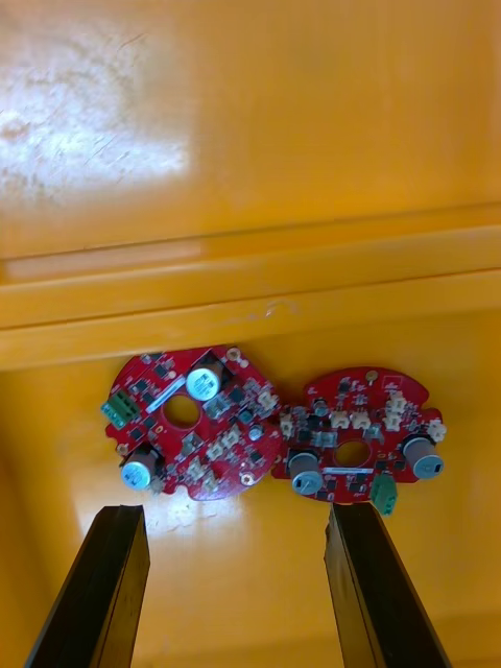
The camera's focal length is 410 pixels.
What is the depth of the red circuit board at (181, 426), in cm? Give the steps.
Real span: about 9.1 cm
Edges: (108, 435), (275, 415)
Span in the image = sqrt((275 - 108)^2 + (435 - 415)^2) = 168 px
Depth = focal length * real span / span in the image = 410 * 9.1 / 168 = 22.2 cm
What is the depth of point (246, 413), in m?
0.20
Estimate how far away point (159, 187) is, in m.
0.19
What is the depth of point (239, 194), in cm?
19.4
